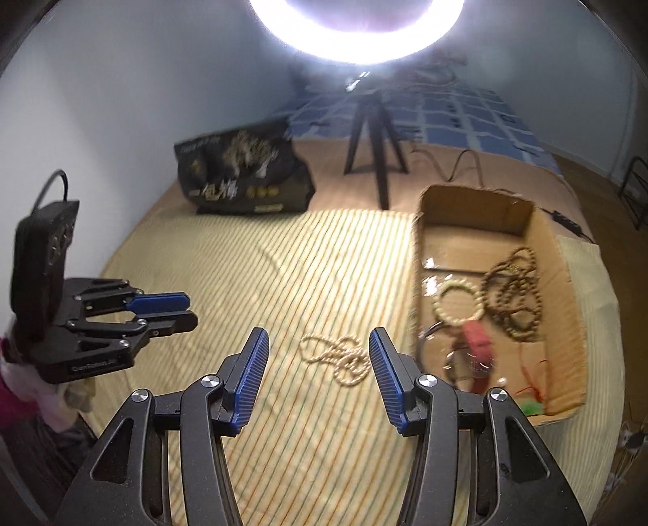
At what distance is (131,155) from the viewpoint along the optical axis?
434mm

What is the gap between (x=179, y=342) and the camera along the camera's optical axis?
27.7 cm

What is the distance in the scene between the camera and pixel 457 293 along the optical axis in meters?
0.24

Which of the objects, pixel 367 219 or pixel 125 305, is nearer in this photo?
pixel 125 305

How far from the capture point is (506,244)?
0.26 metres

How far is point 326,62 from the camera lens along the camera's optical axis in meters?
0.81

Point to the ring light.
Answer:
[357, 28]

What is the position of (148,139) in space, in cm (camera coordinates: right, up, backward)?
(-43.6, 33.0, -46.3)

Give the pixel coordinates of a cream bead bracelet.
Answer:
(457, 302)

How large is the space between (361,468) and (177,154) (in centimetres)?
51.4

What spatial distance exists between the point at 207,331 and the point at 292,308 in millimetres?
113

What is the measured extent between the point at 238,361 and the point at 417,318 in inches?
6.22

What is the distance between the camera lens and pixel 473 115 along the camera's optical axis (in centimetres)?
59.8

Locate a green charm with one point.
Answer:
(531,404)

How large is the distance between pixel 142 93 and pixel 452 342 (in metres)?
0.79

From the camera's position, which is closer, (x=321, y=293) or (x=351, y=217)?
(x=321, y=293)

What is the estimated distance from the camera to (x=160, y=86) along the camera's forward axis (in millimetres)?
422

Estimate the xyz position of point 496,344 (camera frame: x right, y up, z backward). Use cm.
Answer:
(17.8, -7.6, -19.5)

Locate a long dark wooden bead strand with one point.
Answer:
[514,291]

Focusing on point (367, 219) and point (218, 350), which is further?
point (367, 219)

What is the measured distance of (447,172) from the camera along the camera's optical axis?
0.39m
